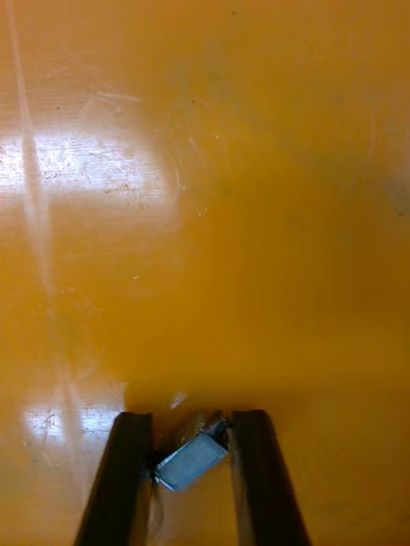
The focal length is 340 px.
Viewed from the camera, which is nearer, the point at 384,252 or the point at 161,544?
the point at 384,252

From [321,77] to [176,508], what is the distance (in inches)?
5.35

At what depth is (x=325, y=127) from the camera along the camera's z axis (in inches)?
3.23

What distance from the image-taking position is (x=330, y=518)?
11.1cm

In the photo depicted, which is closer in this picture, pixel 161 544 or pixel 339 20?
pixel 339 20

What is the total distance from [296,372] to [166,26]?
97mm

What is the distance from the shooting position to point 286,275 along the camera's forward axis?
0.299 feet

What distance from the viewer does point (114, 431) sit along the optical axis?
9.2 centimetres

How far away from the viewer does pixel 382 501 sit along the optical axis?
109 millimetres

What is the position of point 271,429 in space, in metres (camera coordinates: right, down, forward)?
(0.020, 0.044, 0.090)

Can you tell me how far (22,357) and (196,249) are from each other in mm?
61

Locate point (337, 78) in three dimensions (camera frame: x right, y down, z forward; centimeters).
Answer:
(3.4, -4.5, 7.9)

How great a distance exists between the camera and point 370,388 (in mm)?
99

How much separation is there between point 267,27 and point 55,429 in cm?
12.6

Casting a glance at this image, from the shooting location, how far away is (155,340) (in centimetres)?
9.6

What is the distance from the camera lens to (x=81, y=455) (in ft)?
0.350

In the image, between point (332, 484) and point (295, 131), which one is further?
point (332, 484)

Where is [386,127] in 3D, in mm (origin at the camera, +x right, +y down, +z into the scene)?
(47, -34, 82)

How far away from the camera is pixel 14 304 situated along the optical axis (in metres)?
0.095

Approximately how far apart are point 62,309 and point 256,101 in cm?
7.5

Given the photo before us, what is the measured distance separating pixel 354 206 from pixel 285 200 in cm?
1.8
